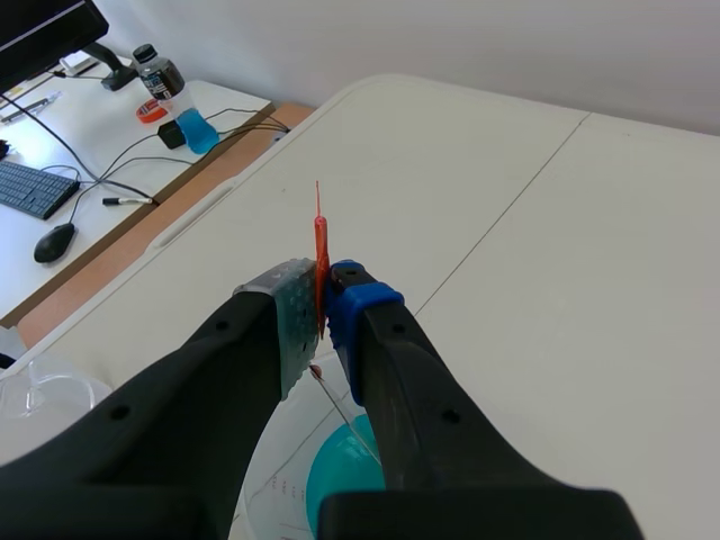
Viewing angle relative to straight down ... 41 degrees
